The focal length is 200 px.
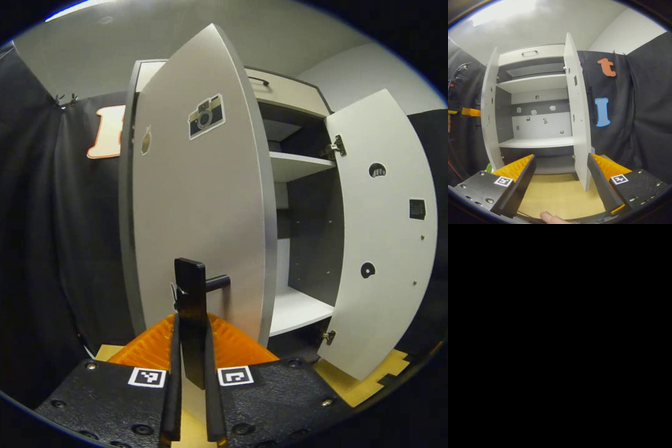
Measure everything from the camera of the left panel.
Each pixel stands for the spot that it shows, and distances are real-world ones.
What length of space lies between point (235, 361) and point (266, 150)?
0.130m

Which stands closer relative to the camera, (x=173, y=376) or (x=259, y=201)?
(x=173, y=376)

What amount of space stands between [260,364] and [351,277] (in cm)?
45.3

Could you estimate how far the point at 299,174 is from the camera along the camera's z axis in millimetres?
565

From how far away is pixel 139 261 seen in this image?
0.281 m

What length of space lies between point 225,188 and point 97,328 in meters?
0.935

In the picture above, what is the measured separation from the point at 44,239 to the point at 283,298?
901 millimetres

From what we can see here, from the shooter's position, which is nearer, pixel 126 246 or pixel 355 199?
pixel 126 246

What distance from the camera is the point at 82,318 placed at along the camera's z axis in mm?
616

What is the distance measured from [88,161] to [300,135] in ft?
2.567

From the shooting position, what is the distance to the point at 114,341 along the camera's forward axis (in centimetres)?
66.9

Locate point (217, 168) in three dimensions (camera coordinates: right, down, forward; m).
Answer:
(-0.004, -0.045, 0.138)

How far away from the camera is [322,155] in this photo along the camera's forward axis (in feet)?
1.558

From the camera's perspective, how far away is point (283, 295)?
62.4cm

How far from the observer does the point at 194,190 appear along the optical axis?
6.36 inches

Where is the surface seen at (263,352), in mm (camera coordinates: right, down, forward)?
(24, 74, 82)

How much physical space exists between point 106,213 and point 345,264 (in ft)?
2.618

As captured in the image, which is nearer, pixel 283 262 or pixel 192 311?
pixel 192 311

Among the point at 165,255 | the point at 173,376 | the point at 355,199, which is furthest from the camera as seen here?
the point at 355,199

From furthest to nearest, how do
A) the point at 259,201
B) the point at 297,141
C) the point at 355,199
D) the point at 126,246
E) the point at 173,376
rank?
the point at 297,141, the point at 355,199, the point at 126,246, the point at 259,201, the point at 173,376

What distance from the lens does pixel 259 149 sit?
0.359 ft

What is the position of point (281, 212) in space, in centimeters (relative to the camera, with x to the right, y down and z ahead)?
(20.6, -4.6, 68.7)

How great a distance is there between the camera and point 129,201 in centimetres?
29.4
